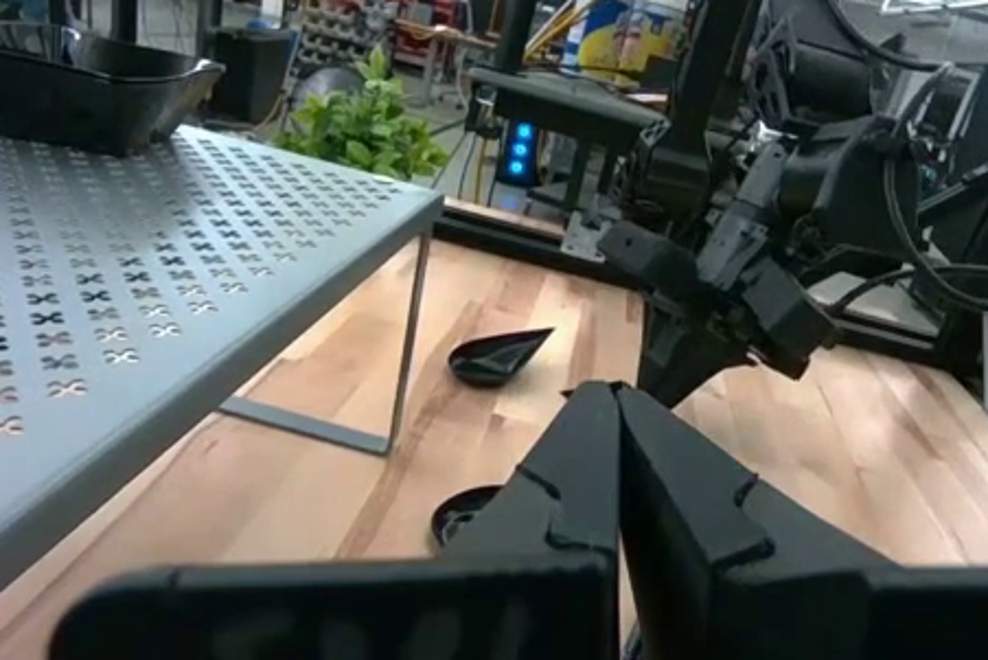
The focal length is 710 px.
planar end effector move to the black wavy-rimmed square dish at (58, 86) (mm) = left 210 / up 38
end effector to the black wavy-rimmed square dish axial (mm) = 194
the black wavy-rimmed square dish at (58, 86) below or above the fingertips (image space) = above
